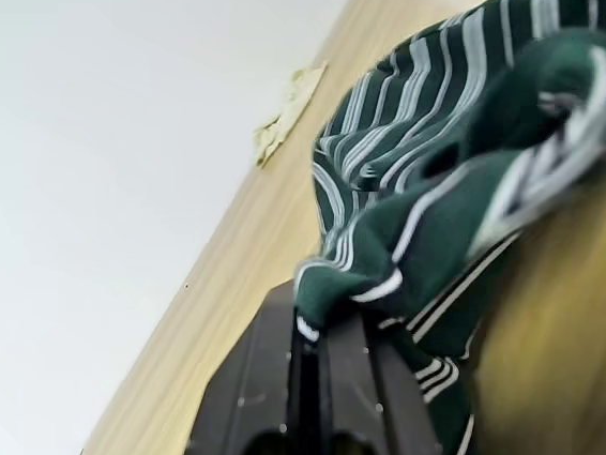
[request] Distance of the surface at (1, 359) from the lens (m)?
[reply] 0.529 m
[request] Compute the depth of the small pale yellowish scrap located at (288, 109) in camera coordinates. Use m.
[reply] 0.580 m
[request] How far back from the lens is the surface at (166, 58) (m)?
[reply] 0.613 m
